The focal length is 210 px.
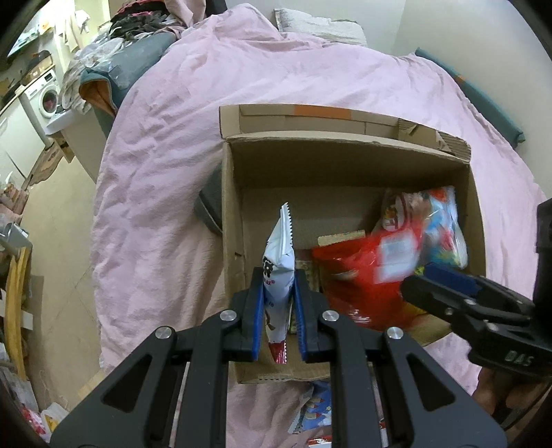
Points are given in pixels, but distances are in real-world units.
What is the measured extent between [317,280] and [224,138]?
16.3 cm

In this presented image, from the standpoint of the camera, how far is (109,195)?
22.2 centimetres

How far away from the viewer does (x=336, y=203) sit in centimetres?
24.7

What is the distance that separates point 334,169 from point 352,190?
2.45 inches

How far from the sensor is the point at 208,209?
0.25 meters

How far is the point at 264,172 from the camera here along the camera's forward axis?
0.657ft

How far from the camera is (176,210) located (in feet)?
0.86

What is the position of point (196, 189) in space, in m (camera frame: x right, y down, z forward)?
(-0.111, -0.044, 0.277)

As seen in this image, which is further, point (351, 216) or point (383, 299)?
point (351, 216)

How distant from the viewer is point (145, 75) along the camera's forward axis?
26.2cm

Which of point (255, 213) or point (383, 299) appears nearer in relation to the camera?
point (383, 299)

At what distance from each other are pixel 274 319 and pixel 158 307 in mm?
173

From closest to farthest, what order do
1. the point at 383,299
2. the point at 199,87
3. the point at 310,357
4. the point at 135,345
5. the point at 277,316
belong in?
the point at 310,357
the point at 277,316
the point at 383,299
the point at 135,345
the point at 199,87

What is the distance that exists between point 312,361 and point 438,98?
0.99 metres

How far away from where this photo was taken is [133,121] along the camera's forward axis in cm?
24.8

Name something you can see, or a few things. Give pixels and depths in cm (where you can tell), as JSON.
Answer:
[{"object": "red snack bag", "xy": [362, 275], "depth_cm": 16.2}, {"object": "open cardboard box", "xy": [345, 165], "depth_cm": 19.4}, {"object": "white snack packet", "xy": [279, 261], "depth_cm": 9.4}, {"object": "pink bedcover", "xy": [165, 172], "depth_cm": 28.1}, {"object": "tan packet", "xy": [341, 237]}]

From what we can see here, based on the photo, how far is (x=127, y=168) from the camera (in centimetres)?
24.6

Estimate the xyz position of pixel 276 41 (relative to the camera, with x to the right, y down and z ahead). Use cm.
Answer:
(-0.3, -68.9, 60.0)
